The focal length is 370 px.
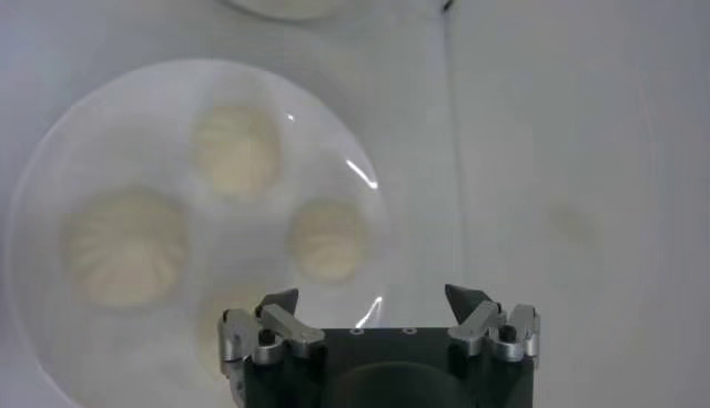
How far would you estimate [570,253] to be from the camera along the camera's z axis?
426 mm

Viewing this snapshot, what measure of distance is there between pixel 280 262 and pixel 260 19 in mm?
251

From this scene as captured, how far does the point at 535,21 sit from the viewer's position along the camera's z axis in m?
0.48

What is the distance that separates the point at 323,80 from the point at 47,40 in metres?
0.24

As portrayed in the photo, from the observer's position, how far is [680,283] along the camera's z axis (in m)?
0.35

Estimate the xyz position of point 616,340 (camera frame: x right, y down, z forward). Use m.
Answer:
(0.275, 0.138, 0.384)

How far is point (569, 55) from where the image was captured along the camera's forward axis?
0.44m

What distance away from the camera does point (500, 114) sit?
509 millimetres

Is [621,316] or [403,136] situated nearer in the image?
[621,316]

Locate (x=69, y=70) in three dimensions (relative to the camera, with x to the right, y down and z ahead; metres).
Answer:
(-0.217, -0.105, 0.272)

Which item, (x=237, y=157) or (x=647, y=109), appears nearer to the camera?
(x=237, y=157)

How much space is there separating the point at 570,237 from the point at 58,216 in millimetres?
489

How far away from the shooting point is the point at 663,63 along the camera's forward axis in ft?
1.24

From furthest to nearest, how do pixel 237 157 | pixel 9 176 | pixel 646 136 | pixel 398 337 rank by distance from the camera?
pixel 646 136 → pixel 237 157 → pixel 9 176 → pixel 398 337

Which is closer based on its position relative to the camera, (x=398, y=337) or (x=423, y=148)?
(x=398, y=337)

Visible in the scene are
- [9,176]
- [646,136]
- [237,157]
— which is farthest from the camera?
[646,136]

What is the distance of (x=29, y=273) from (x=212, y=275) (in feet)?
0.39

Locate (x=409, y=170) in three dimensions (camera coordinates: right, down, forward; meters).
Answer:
(0.069, -0.053, 0.482)

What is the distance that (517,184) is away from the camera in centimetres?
48.4

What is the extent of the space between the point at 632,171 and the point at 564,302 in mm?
163

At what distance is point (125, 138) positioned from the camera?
27.4 centimetres

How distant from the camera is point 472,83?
550mm

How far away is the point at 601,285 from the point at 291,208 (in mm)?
346
